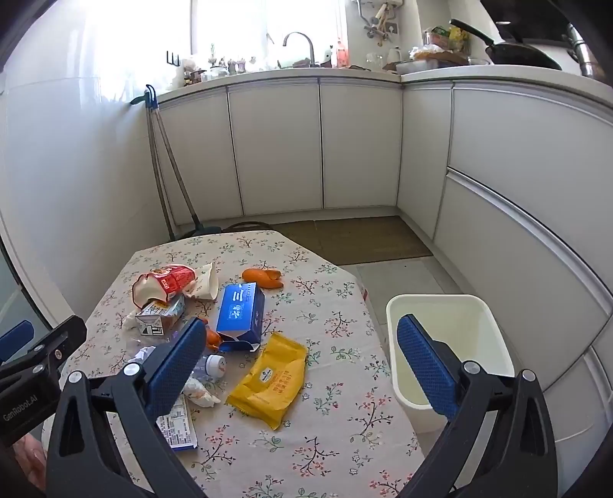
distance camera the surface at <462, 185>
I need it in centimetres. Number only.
63.1
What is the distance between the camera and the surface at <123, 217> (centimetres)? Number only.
70.9
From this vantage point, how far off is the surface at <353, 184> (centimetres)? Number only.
111.6
